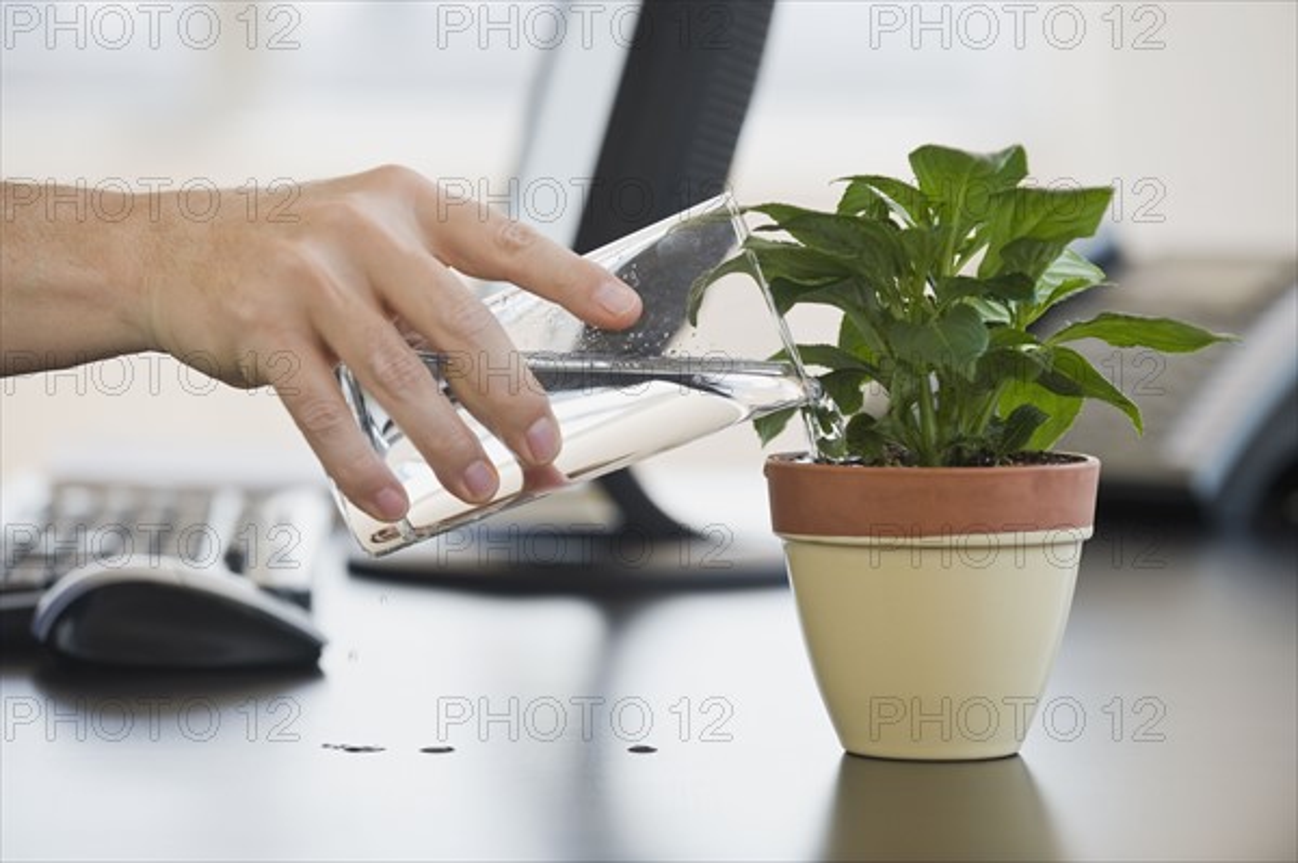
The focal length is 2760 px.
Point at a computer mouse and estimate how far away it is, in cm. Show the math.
Pixel: (171, 619)
Edges: (37, 606), (323, 636)
Apparent span = sqrt((323 - 37)^2 + (636 - 606)^2) = 288 px
Actual span ≈ 10.9 cm
Distance from the camera = focal length * actual span / apparent span = 2760 * 10.9 / 288 = 104.5 cm
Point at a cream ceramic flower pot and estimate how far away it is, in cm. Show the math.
Pixel: (931, 595)
Edges: (922, 470), (948, 755)
Apparent span = sqrt((948 - 922)^2 + (755 - 470)^2) = 286 px
Actual span ≈ 9.1 cm
Distance from the camera = focal length * actual span / apparent span = 2760 * 9.1 / 286 = 87.8 cm
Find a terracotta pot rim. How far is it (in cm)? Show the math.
Pixel: (929, 500)
Edges: (773, 500), (1093, 496)
Apparent span = sqrt((1093 - 773)^2 + (500 - 496)^2) = 320 px
Actual span ≈ 10.1 cm
Distance from the camera = focal length * actual span / apparent span = 2760 * 10.1 / 320 = 87.1 cm
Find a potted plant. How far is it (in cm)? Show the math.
Pixel: (939, 444)
Edges: (926, 755), (952, 150)
Apparent span = sqrt((952 - 926)^2 + (755 - 150)^2) = 606 px
Actual span ≈ 19.3 cm
Distance from the camera = focal length * actual span / apparent span = 2760 * 19.3 / 606 = 87.9 cm
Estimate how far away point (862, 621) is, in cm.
88.5
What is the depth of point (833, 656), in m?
0.890
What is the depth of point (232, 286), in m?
0.866
